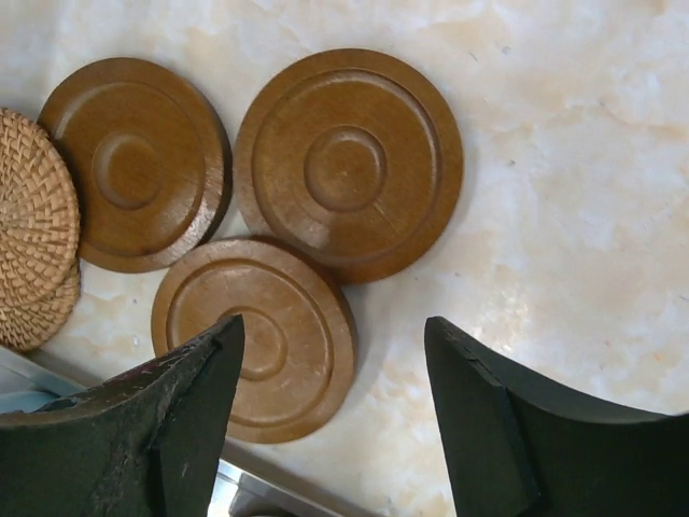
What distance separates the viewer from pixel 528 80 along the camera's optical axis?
0.19m

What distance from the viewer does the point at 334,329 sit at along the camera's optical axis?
0.20 metres

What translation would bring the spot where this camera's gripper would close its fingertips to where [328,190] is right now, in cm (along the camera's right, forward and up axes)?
(-0.4, 5.6, 5.5)

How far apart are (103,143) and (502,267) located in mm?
214

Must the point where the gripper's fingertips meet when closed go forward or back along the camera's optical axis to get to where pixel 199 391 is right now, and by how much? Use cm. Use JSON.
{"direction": "back", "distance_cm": 5.0}

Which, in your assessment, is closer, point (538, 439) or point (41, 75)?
point (538, 439)

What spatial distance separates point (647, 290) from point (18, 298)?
0.33 metres

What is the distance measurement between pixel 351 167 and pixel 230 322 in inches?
4.09

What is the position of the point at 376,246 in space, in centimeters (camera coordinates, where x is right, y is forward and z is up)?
(1.5, 20.3, 0.8)

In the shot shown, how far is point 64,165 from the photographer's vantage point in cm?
21.5

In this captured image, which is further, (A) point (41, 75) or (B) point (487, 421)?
(A) point (41, 75)

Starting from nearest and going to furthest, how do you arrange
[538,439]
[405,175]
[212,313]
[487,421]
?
[538,439]
[487,421]
[405,175]
[212,313]

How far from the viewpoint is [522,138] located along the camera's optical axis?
19.6 centimetres

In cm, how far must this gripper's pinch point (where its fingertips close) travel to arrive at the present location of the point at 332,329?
5.5

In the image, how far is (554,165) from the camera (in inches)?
7.68

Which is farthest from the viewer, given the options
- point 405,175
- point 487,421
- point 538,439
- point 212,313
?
point 212,313

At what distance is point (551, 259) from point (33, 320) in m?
0.28

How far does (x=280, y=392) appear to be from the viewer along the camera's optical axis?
215 mm

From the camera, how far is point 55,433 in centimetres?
4.9

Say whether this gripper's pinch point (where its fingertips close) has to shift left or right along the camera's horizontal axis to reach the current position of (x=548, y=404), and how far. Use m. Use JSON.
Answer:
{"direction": "right", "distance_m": 0.038}

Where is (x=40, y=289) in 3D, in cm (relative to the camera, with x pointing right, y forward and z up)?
(-16.8, 23.0, -1.5)

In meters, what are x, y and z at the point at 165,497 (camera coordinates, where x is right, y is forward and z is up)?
(-0.034, 0.079, -0.045)

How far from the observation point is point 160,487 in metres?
0.08

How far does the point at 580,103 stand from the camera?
190 mm

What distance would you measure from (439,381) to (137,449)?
83 mm

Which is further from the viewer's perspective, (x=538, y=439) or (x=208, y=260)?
(x=208, y=260)

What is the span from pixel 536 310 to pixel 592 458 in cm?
16.4
